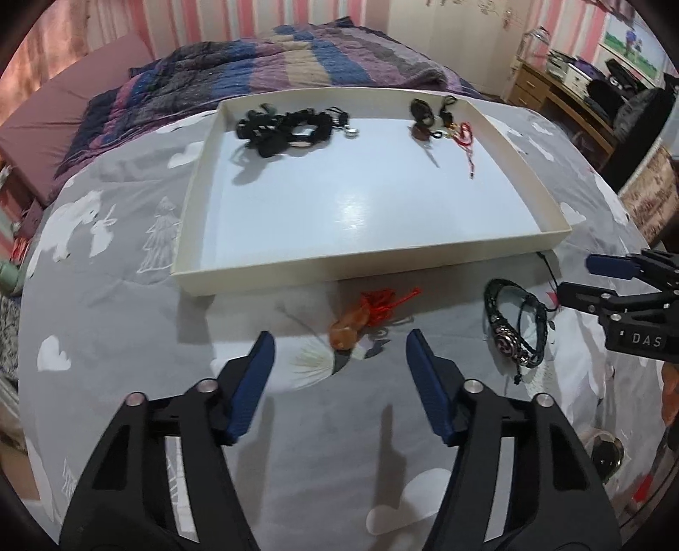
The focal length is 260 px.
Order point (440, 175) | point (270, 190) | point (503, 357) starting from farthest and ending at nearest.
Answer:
point (440, 175)
point (270, 190)
point (503, 357)

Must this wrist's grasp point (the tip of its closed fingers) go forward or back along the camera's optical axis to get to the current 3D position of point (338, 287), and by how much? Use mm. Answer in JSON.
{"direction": "forward", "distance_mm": 40}

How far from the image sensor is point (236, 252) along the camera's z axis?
0.180 metres

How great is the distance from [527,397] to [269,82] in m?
1.140

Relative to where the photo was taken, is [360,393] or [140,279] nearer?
[360,393]

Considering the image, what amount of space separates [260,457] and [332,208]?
183mm

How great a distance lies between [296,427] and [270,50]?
5.433 feet

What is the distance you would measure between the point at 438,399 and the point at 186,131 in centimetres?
36.9

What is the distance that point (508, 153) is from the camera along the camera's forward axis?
238mm

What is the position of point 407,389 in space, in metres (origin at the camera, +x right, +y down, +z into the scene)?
(0.040, 0.071, 0.142)

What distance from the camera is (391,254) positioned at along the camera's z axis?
0.497ft

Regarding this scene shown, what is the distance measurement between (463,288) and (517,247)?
0.063 meters

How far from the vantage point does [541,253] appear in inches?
7.78

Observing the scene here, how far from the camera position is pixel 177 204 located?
201mm

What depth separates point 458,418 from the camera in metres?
0.062

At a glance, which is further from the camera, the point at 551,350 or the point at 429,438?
the point at 551,350

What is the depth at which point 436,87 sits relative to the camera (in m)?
0.906

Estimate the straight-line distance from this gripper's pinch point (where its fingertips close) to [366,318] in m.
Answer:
0.029

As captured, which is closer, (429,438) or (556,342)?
(429,438)

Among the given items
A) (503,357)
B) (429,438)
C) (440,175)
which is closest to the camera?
(429,438)

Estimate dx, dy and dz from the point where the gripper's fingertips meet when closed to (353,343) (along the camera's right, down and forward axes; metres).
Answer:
(0.009, 0.009, 0.022)

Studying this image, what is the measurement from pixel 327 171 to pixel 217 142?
0.405 ft

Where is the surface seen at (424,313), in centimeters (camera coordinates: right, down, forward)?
(5.6, 2.9, 16.5)

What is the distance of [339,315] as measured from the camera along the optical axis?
0.532 feet

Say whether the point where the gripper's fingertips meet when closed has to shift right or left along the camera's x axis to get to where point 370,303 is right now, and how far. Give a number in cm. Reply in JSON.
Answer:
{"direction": "right", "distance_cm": 1.9}

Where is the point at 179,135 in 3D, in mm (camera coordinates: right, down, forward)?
(-204, -172, 257)

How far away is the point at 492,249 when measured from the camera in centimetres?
17.1
